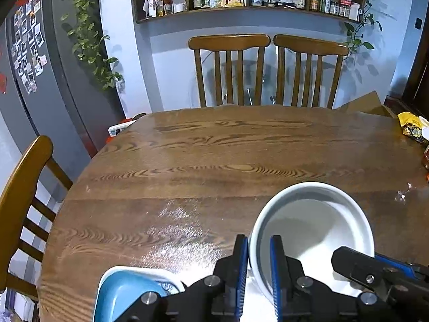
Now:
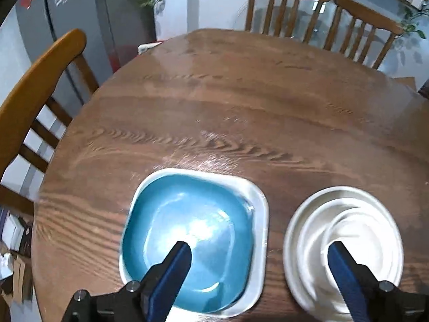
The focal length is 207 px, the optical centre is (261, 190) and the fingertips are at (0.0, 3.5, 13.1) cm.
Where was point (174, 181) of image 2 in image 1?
[121, 276]
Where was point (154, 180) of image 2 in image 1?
[109, 276]
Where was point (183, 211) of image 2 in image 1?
[132, 296]
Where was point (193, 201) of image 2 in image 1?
[137, 289]
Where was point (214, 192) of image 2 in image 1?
[148, 282]
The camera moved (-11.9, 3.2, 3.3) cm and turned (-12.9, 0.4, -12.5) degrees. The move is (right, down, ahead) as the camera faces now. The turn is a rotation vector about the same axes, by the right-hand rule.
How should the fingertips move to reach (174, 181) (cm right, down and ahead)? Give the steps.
Same point in image 1: (121, 276)
Lens distortion: too large to triangulate
Depth ≈ 20.8 cm
Right of the camera ≈ -9.3 cm
Down from the camera ≈ -0.9 cm
From the fingertips = (right, down, depth) - fingertips = (-9.3, -0.9, 20.8) - (0.0, 3.5, 13.1) = (-9.3, -4.4, 7.7) cm
Would the fingertips close on that exact spot? no
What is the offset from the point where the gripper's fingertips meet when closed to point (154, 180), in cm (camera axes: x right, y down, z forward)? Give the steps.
Same point in image 1: (109, 276)
Lens distortion: too large to triangulate
Depth ≈ 19.9 cm
Right of the camera ≈ -11.4 cm
Down from the camera ≈ -1.0 cm
From the fingertips = (right, down, depth) - fingertips = (-11.4, -1.0, 19.9) - (0.0, 3.5, 13.1) = (-11.4, -4.5, 6.8) cm
Would the fingertips close on that exact spot? no
